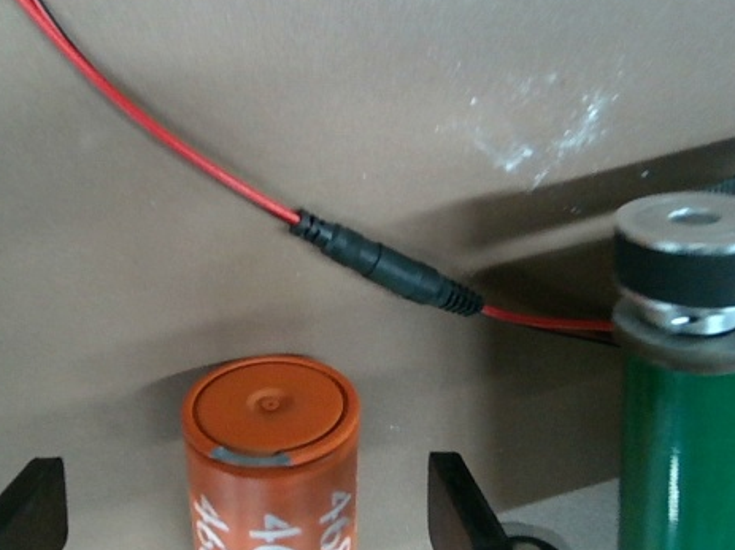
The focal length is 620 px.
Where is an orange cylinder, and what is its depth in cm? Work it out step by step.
Location: (269, 420)
Edge pixels: (189, 482), (354, 482)
Apparent size = 354 - 189 = 165 px
Real size: about 4.1 cm
Distance from the camera = focal length * real size / apparent size = 620 * 4.1 / 165 = 15.4 cm
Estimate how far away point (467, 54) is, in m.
0.156
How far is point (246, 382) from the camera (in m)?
0.165
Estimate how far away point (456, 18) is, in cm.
15.2
